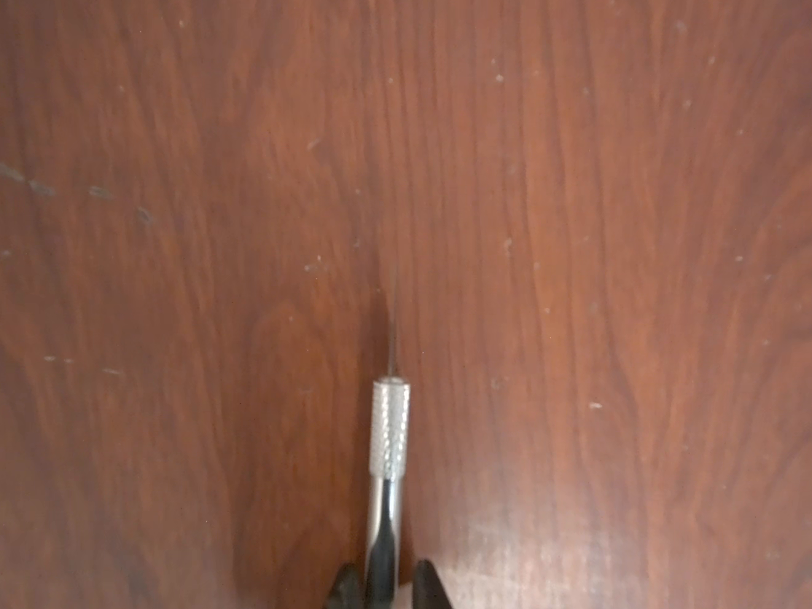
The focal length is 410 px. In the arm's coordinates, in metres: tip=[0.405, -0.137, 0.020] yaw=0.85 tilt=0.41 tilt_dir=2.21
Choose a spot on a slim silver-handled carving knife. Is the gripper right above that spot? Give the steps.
Slim silver-handled carving knife: pixel (387, 471)
Spot straight below the gripper: (389, 575)
Offset right in the image: about -0.001 m
Offset up in the image: about 0.023 m
Image right, in the arm's axes = (cos(yaw), sin(yaw)) = (cos(0.85), sin(0.85)) = (0.660, 0.751)
Image up, in the arm's axes = (-sin(yaw), cos(yaw)) = (-0.751, 0.660)
Move = offset right * image right + offset up * image up = -0.001 * (0.660, 0.751) + 0.023 * (-0.751, 0.660) = (-0.018, 0.014) m
Target = tip + move = (0.405, -0.137) + (-0.018, 0.014) = (0.387, -0.123) m
Length of the move = sqrt((-0.018)^2 + 0.014^2) = 0.023 m
Lined up (within 0.02 m)? 0.023 >= 0.02, so no
